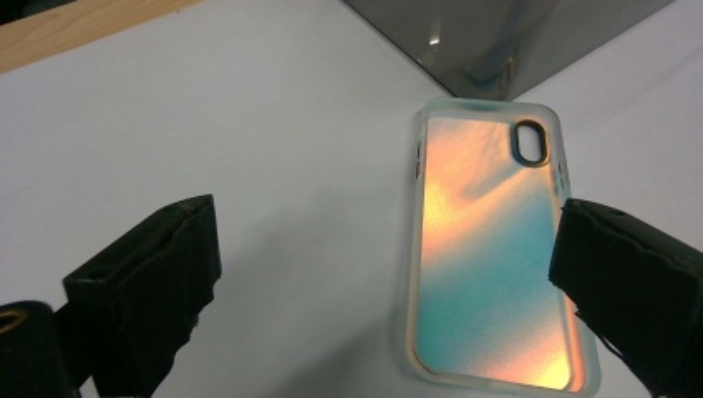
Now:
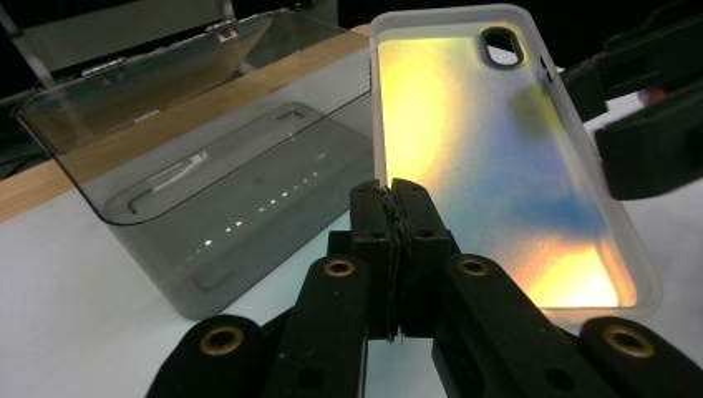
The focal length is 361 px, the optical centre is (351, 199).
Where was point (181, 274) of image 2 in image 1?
[522, 33]
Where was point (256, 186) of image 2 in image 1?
out of view
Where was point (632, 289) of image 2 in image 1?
moved
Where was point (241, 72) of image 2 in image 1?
out of view
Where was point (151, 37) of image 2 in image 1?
out of view
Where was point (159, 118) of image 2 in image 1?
out of view
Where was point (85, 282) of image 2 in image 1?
[338, 58]
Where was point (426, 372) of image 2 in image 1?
out of view
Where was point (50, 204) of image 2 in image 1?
out of view
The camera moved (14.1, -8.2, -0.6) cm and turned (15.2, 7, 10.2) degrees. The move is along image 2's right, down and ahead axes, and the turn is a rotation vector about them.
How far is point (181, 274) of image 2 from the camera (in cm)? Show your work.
Same point in image 1: (522, 33)
Lens distortion: small
Corrected for the turn = (522, 33) rotated by (-15.2, -7, -10.2) degrees = (439, 123)
Shift in x = 439 − 181 = 258 px
Pixels from centre = 439 − 351 = 88 px
Depth = (focal length × move right − pixels from centre × move ahead) ÷ shift = (361 × 14.1 − 88 × (-0.6)) ÷ 258 = (5090.1 − (-52.8)) ÷ 258 = 5142.9 ÷ 258 = 19.9 cm
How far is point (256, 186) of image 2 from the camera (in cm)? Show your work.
Same point in image 1: out of view, so can't triangulate
Depth ≈ 20.2 cm
